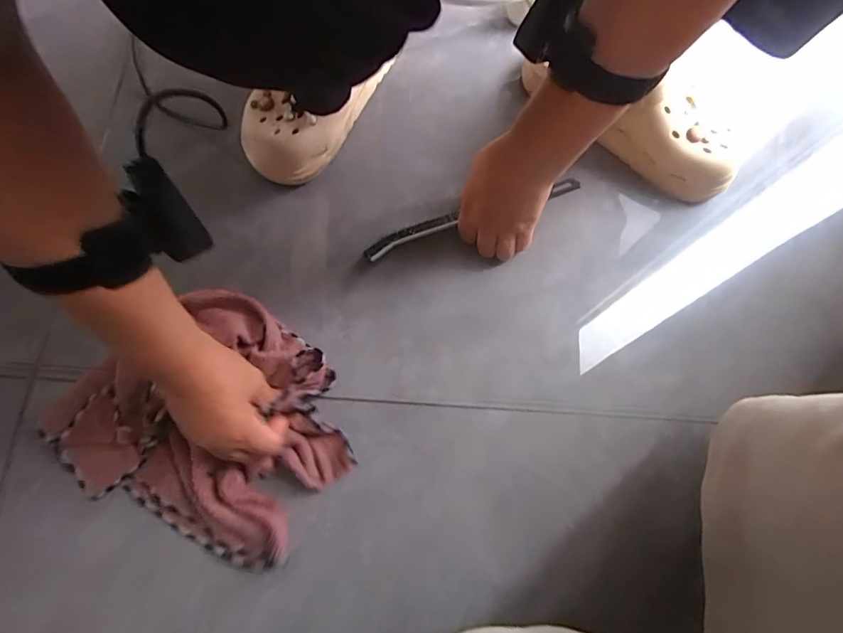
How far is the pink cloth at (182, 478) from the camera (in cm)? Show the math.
Opposite edges: (59, 397), (281, 562)
Physical size ≈ 24.8 cm
Size in the image = √((281 - 59)² + (562 - 397)²) = 277 px
Focal length ≈ 450 px
Distance from the camera = focal length × physical size / size in the image = 450 × 24.8 / 277 = 40.3 cm
